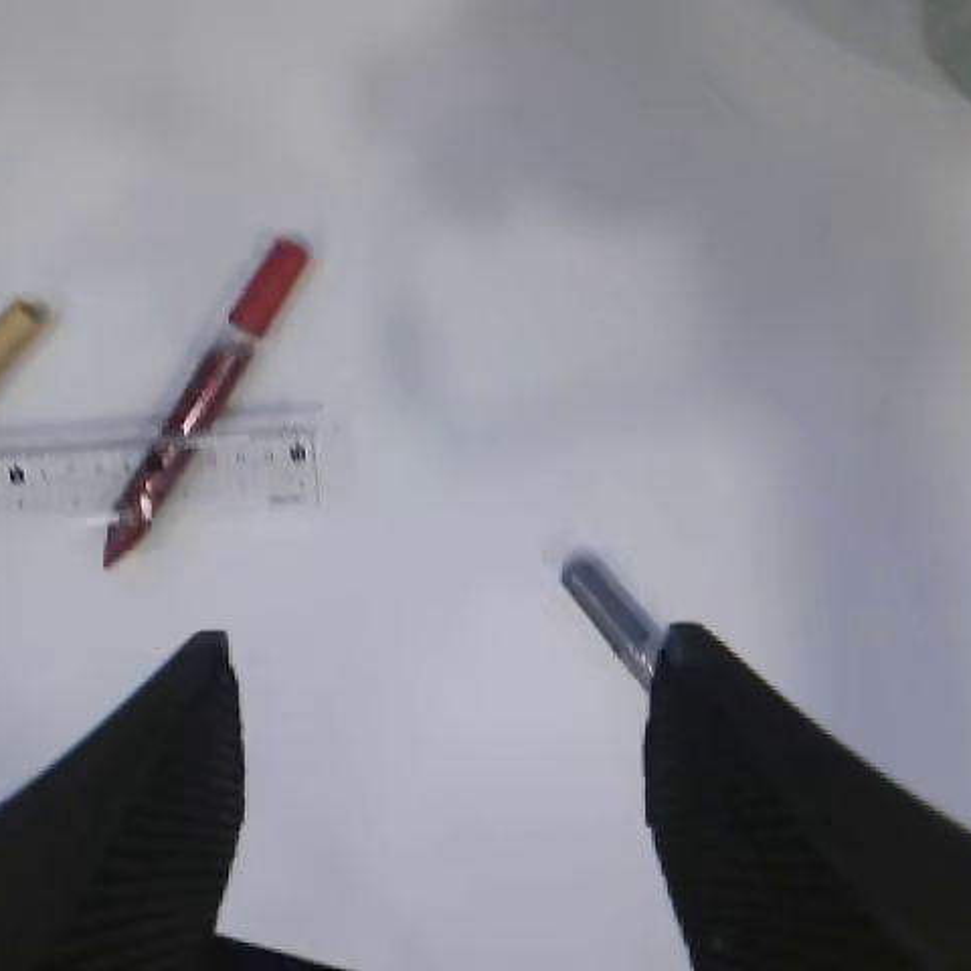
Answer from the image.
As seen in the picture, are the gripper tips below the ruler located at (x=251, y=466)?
yes
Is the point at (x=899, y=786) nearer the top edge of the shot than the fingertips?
no
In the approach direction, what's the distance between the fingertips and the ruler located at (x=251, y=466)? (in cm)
21.3cm
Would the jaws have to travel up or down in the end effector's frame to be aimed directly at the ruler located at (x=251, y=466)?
down
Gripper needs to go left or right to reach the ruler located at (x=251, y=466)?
left
